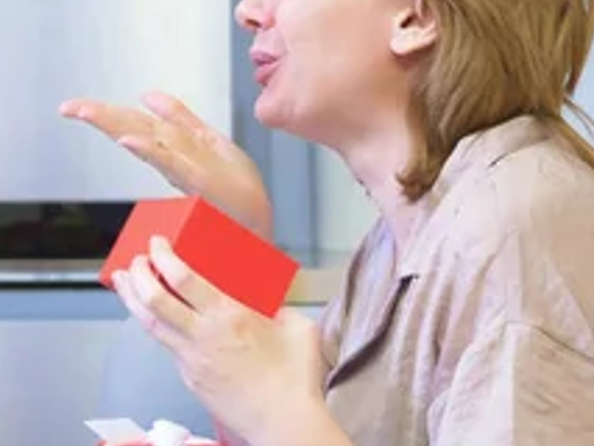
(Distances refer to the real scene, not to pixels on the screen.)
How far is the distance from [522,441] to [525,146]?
275 mm

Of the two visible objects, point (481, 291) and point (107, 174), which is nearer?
point (481, 291)

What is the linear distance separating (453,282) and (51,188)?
165 centimetres

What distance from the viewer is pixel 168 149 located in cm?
199

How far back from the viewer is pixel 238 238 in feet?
4.74

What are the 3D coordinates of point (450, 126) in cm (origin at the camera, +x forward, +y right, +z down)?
(161, 11, -7)

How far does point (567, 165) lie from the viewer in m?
1.50

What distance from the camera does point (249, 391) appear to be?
1.39 m

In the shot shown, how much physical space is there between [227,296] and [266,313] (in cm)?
6

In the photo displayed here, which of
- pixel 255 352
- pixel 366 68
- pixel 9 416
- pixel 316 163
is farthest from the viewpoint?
pixel 316 163

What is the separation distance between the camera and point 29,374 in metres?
2.98

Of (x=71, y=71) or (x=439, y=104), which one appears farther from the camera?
(x=71, y=71)

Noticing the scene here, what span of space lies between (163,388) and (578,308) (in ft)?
3.14

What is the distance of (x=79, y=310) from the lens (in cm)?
302

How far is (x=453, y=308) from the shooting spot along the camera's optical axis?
1.44 m

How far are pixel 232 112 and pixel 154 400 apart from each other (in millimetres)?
1038

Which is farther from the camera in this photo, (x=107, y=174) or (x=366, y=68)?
(x=107, y=174)

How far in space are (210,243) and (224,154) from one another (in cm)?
58

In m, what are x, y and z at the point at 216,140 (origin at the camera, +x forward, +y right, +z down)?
(2.03, -0.07, -0.07)

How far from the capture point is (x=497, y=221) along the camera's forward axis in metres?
1.44

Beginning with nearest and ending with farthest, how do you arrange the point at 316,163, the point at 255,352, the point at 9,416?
the point at 255,352, the point at 9,416, the point at 316,163

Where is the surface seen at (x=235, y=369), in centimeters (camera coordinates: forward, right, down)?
(140, -4, 9)

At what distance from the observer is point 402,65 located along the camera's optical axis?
165 centimetres
